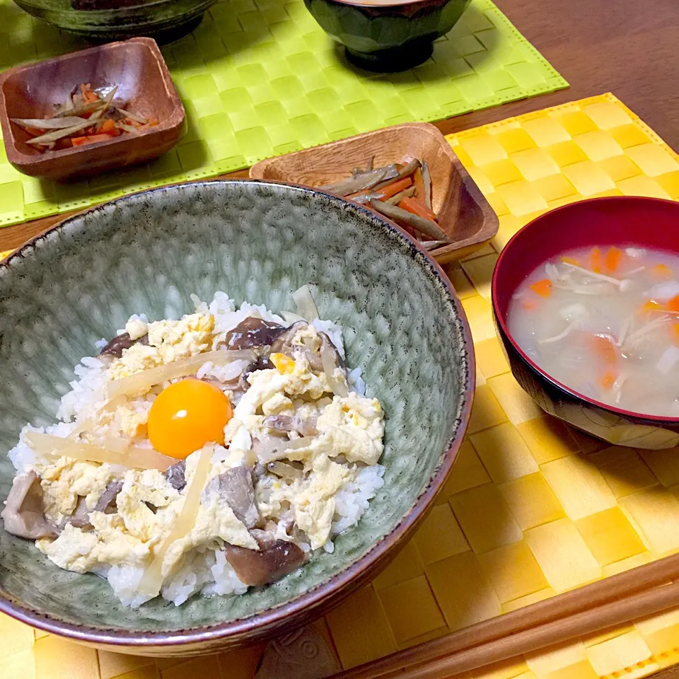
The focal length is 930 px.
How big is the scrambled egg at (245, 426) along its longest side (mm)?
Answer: 139 millimetres
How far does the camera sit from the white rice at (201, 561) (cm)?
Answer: 33.8 centimetres
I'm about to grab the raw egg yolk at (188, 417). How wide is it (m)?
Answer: 0.034 metres
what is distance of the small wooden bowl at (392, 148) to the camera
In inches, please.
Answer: 19.8 inches
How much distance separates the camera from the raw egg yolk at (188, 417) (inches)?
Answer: 14.1 inches
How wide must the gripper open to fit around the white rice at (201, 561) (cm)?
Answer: 13.5 centimetres
